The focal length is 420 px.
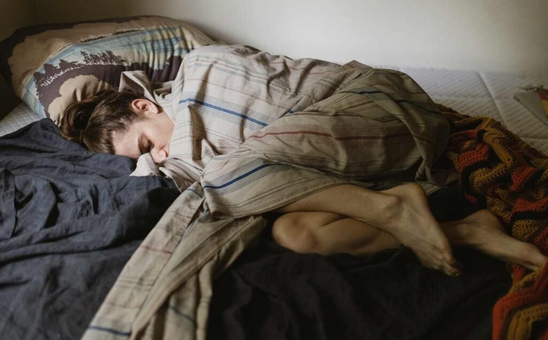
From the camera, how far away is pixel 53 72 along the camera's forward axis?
133 cm

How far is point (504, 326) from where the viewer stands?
0.67 m

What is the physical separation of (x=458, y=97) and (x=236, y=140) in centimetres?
83

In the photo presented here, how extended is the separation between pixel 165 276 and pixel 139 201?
0.20 m

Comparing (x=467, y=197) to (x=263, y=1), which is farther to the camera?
(x=263, y=1)

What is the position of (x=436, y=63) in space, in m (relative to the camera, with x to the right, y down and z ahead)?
(0.67, -0.44, 1.73)

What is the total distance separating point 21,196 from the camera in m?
1.00

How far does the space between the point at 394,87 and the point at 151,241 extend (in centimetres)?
69

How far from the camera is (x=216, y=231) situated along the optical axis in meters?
0.84

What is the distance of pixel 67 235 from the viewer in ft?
2.87

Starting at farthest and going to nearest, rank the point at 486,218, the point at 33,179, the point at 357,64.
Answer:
the point at 357,64, the point at 33,179, the point at 486,218

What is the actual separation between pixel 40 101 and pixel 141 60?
34cm

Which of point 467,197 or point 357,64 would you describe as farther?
point 357,64

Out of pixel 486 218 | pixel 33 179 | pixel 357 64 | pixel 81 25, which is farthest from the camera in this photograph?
pixel 81 25

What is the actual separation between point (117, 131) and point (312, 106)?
1.90ft

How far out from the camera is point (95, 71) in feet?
4.40

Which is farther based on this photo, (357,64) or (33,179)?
(357,64)

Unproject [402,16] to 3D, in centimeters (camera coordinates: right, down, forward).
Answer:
(50, -59, 163)

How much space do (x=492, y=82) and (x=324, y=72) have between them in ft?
2.53

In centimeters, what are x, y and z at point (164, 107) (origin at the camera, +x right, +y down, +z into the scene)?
(-33, -19, 128)

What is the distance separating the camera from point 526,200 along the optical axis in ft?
2.79

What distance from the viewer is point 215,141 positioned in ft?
3.68

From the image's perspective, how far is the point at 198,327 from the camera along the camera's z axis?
2.23ft
